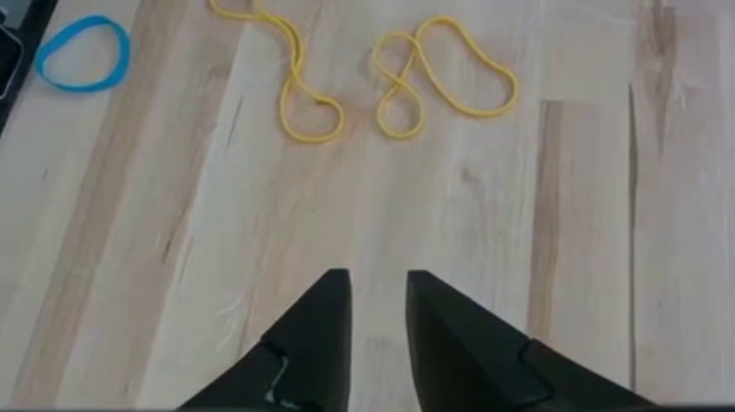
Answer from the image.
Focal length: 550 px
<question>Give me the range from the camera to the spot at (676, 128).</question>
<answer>About 11.1 inches</answer>
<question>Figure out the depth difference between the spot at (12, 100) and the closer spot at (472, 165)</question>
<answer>About 1.8 inches</answer>
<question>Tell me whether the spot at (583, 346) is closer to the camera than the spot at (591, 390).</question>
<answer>No</answer>
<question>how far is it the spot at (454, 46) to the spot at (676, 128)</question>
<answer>About 4.8 inches</answer>
